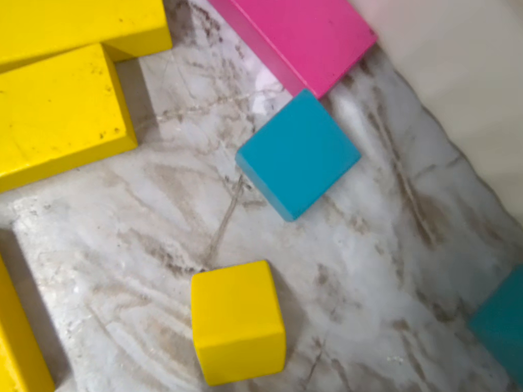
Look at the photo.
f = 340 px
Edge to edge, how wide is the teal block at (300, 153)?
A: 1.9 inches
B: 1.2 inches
B
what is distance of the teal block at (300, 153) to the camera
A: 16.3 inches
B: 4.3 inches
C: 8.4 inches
B
